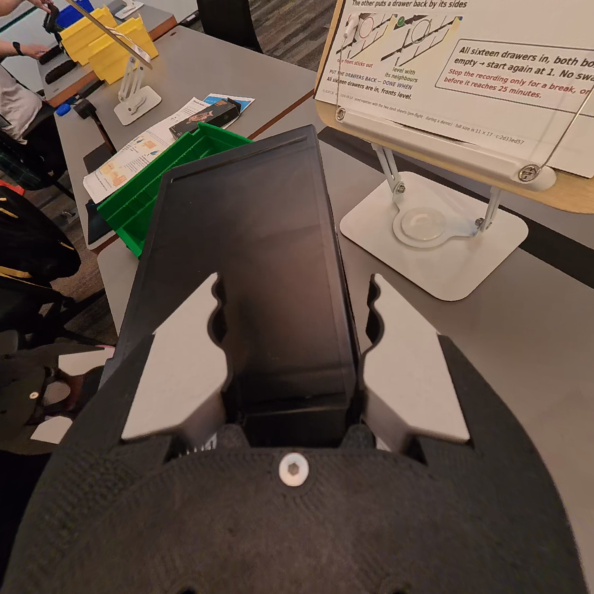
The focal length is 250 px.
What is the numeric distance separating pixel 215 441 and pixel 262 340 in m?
0.070

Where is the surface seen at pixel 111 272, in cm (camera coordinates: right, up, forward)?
(-41.3, 5.5, 55.6)

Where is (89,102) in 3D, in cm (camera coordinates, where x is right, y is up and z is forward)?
(-85.7, 80.5, 103.1)

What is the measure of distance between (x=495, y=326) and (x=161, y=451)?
1.204ft

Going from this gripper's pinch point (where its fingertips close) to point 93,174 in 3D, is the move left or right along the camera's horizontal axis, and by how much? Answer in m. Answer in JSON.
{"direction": "left", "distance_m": 0.556}

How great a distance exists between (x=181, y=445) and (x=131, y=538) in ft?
0.068

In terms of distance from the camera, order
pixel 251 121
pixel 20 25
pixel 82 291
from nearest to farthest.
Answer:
1. pixel 251 121
2. pixel 82 291
3. pixel 20 25

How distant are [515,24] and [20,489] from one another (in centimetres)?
71.3

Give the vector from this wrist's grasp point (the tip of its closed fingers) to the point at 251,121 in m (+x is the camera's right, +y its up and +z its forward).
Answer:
(-0.121, 0.453, 0.513)

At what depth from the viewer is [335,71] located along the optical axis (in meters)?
0.288

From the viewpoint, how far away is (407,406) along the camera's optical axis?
0.066 m

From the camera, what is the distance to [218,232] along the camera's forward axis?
7.28 inches

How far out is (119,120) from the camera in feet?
3.078

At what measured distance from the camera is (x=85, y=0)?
5.152ft

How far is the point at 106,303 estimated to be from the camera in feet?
5.066

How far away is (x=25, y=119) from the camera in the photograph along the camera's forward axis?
1403mm

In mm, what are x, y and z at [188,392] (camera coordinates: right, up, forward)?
(-30, -26, 68)

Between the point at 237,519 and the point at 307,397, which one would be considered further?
the point at 307,397

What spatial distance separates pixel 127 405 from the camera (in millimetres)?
65

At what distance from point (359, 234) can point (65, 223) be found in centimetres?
275.4

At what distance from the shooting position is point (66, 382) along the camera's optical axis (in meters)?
0.280

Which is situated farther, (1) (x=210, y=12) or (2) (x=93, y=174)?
(1) (x=210, y=12)

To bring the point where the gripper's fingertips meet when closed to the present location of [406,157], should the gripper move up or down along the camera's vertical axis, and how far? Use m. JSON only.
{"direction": "up", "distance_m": 0.244}

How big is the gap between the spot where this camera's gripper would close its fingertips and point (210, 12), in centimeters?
178.2

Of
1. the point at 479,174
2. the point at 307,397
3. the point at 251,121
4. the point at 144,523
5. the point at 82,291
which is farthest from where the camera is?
the point at 82,291

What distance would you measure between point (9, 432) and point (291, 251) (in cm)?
33.0

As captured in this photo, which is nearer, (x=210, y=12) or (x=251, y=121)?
(x=251, y=121)
